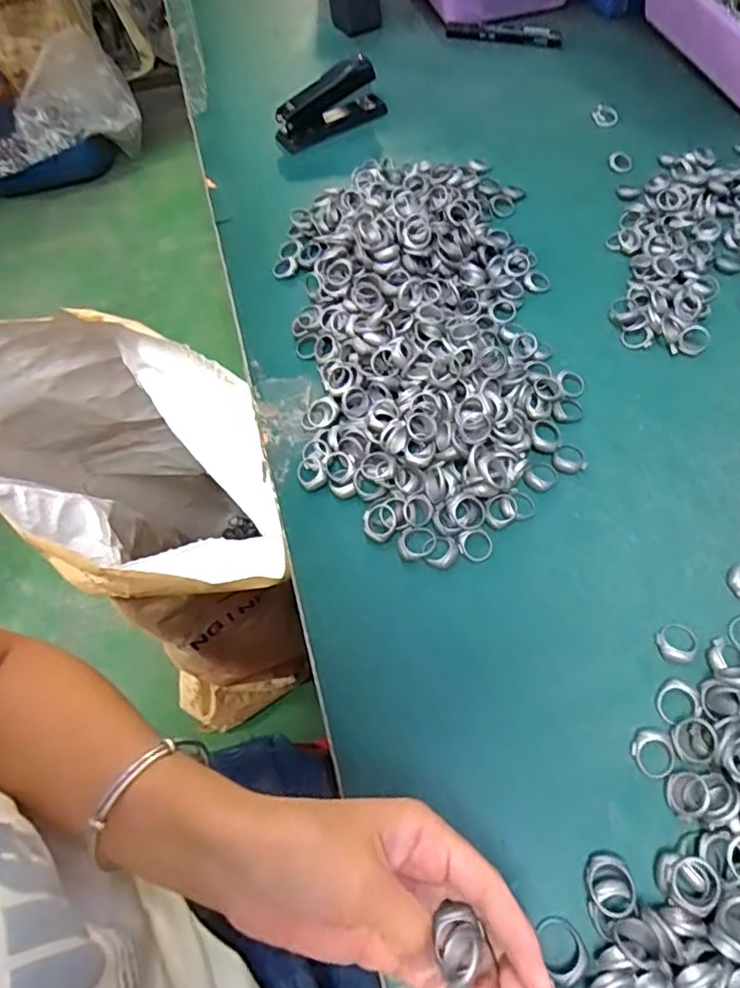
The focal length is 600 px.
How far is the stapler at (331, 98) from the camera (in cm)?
63.9
